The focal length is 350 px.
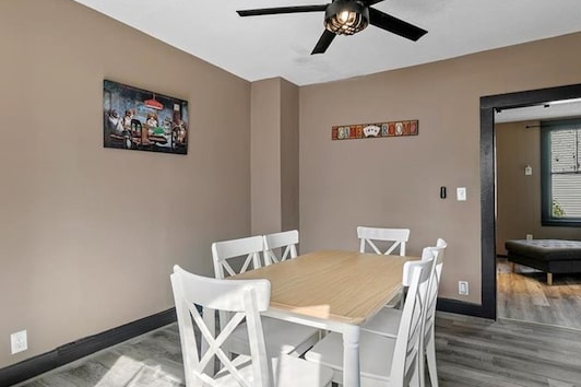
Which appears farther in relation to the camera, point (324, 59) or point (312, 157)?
point (312, 157)

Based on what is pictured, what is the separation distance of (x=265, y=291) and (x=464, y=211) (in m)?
2.80

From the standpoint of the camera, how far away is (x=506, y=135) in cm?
603

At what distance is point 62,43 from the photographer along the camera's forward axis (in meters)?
2.37

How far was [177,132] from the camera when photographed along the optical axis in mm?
3142

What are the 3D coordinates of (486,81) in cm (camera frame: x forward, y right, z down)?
(316, 181, -103)

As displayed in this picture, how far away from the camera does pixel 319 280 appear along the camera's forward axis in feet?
6.03

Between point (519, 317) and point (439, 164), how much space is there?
1.58 m

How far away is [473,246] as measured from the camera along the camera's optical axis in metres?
3.22

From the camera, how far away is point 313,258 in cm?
243

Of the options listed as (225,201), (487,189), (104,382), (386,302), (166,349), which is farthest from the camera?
(225,201)

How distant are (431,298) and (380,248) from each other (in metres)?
1.88

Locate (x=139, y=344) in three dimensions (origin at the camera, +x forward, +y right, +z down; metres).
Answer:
(2.68, -1.15, 1.15)

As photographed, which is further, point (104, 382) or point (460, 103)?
point (460, 103)

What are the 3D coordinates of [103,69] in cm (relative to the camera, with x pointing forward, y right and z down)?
(260, -139, -92)

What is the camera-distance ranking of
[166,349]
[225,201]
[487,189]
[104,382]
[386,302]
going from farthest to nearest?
[225,201] → [487,189] → [166,349] → [104,382] → [386,302]

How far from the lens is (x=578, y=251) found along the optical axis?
4282mm

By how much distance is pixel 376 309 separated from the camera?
1.42 meters

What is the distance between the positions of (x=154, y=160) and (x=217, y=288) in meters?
2.17

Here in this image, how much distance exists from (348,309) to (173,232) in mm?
2179

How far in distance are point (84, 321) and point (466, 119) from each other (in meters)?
3.59

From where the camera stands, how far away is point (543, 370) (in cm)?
224

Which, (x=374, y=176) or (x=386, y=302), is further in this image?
(x=374, y=176)
